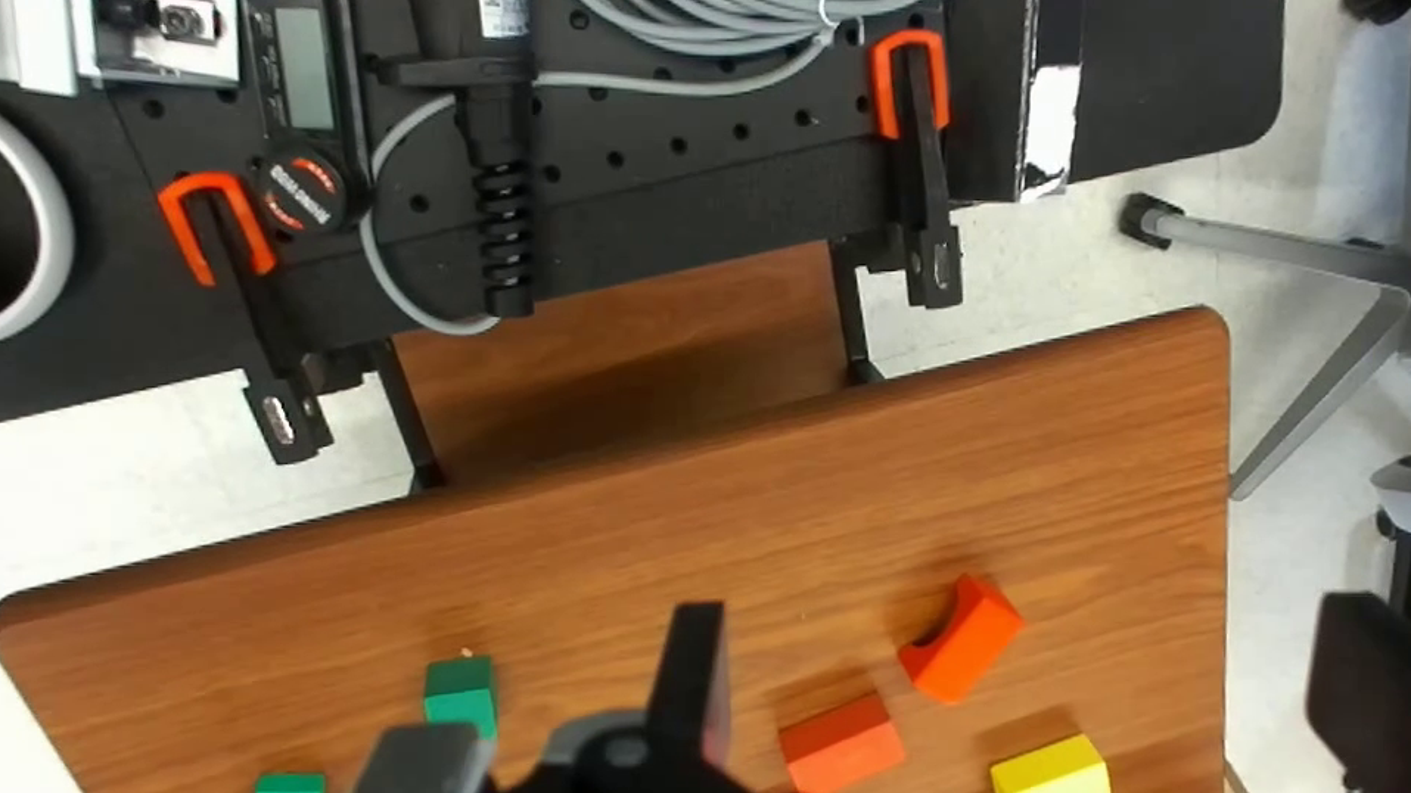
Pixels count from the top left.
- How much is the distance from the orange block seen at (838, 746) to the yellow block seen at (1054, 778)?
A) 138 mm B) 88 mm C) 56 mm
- A)
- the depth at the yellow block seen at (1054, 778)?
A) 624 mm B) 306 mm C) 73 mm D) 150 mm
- A)
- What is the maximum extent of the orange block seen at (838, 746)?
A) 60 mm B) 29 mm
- A)
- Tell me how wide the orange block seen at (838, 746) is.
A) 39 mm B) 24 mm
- A)
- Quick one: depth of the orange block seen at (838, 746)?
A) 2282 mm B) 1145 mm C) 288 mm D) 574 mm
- D)
